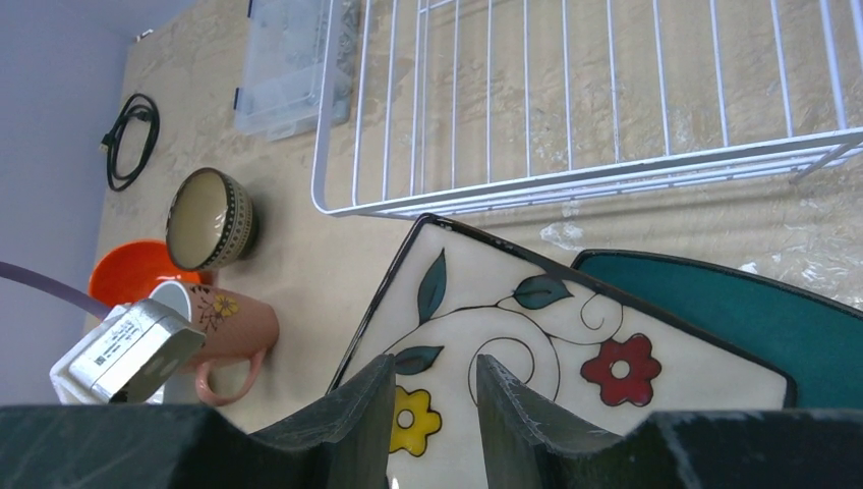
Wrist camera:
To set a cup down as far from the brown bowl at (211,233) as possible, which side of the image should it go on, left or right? Right.
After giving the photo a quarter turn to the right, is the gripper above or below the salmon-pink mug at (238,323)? Below.
